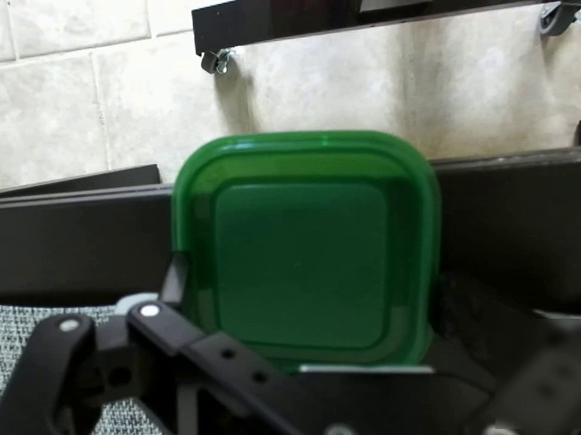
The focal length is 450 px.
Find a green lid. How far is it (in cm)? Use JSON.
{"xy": [306, 208], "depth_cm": 14.8}
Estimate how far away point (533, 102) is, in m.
0.767
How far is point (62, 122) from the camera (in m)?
0.960
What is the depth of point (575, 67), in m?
0.745
